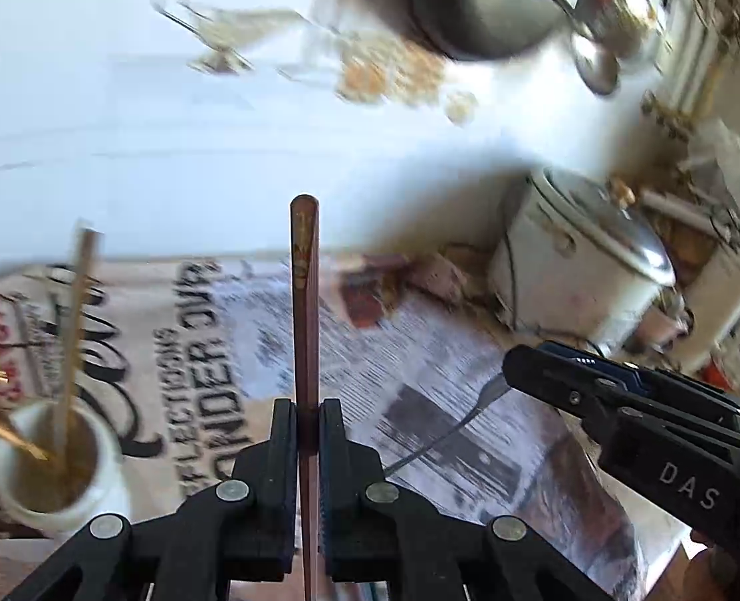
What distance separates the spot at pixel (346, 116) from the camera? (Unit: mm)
The camera is 399 mm from the spot at pixel (346, 116).

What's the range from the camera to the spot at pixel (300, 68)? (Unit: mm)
Roughly 338 mm from the viewpoint.

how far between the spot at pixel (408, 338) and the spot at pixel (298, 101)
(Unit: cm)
Approximately 30.3 cm.

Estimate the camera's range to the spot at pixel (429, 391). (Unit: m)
Roughly 0.446 m.

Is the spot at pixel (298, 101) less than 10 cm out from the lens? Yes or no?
no

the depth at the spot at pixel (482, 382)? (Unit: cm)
I'd say 48.8 cm.

